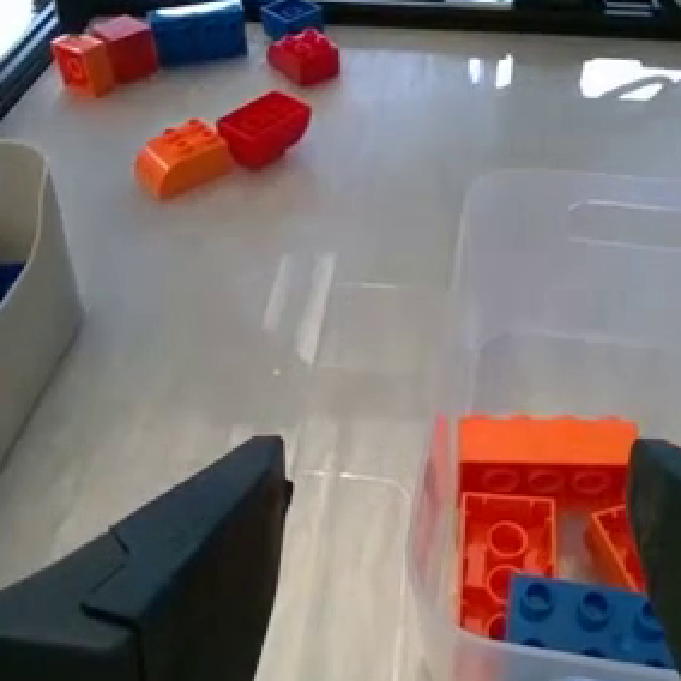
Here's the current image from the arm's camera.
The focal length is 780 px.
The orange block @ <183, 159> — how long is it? 5.3 centimeters
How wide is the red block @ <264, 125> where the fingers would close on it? 3.7 centimeters
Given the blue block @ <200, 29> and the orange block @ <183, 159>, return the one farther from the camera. the blue block
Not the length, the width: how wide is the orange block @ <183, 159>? 3.6 centimeters
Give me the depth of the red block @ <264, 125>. 44.9 centimeters
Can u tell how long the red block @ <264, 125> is 5.3 centimeters
